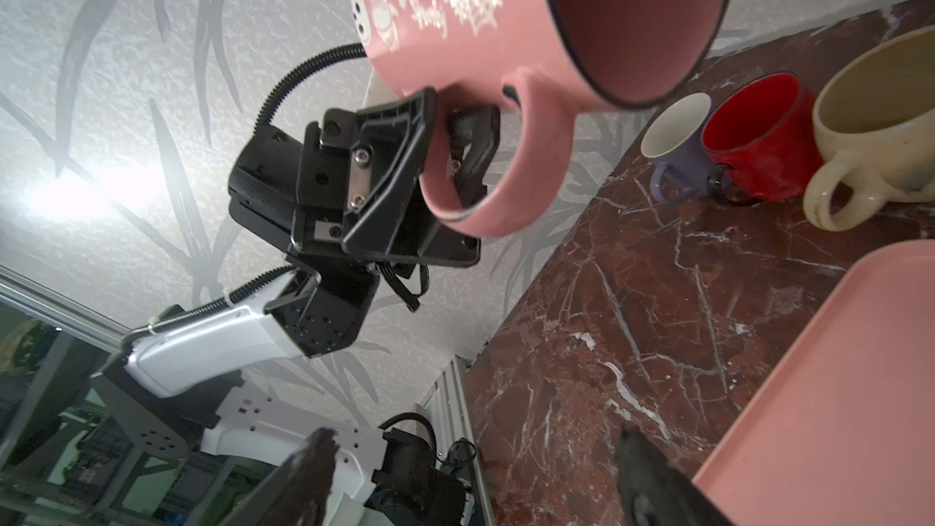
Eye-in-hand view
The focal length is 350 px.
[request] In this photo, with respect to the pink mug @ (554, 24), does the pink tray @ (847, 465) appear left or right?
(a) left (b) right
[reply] b
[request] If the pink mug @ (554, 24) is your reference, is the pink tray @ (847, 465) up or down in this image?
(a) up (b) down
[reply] b
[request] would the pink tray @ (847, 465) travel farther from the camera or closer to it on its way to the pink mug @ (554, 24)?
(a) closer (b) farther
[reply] a
